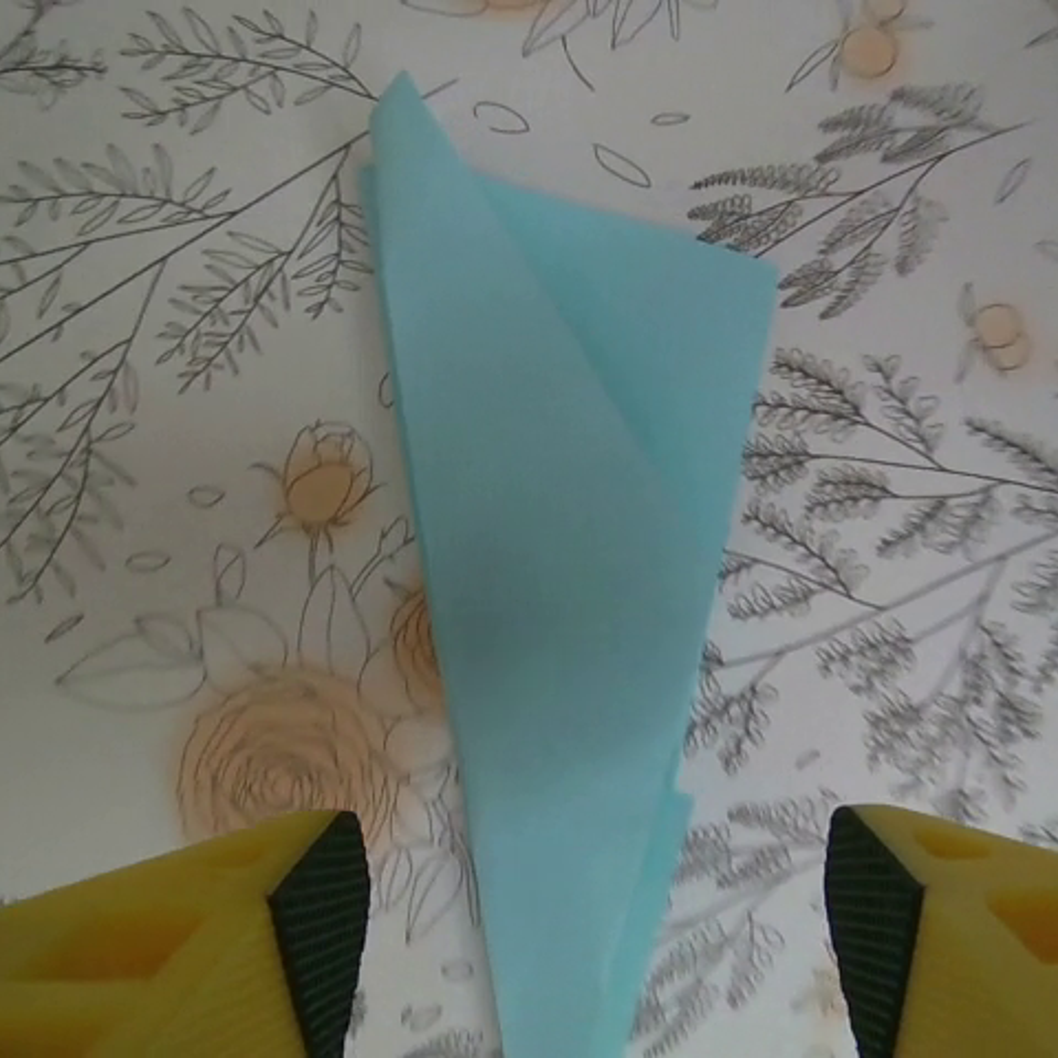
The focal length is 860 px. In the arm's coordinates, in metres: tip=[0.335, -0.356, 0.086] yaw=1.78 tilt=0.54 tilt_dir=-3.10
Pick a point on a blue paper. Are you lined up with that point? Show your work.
Blue paper: pixel (580, 347)
Spot straight below the gripper: (561, 744)
Gap right in the picture ~ 0.004 m
Gap up in the picture ~ 0.074 m
Picture right, in the arm's axes = (cos(yaw), sin(yaw)) = (cos(1.78), sin(1.78)) = (-0.208, 0.978)
Picture up, in the arm's axes = (-sin(yaw), cos(yaw)) = (-0.978, -0.208)
Move = gap right * picture right + gap up * picture up = 0.004 * (-0.208, 0.978) + 0.074 * (-0.978, -0.208) = (-0.073, -0.011) m
Target = tip + move = (0.335, -0.356) + (-0.073, -0.011) = (0.262, -0.367) m
Distance to move = sqrt((-0.073)**2 + (-0.011)**2) = 0.074 m
Lined up (within 0.02 m)? 0.074 >= 0.02, so no
